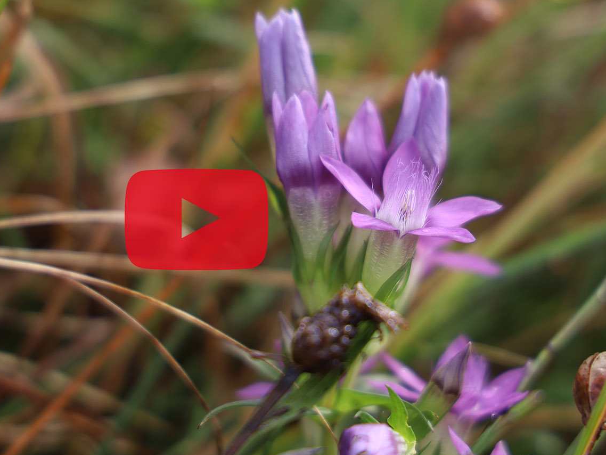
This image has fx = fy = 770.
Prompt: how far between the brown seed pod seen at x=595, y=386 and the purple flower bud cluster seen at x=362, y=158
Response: 37 mm

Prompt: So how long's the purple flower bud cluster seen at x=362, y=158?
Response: 42 mm

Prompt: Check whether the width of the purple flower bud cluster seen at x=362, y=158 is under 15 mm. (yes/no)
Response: No

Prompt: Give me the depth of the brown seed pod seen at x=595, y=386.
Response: 85 mm

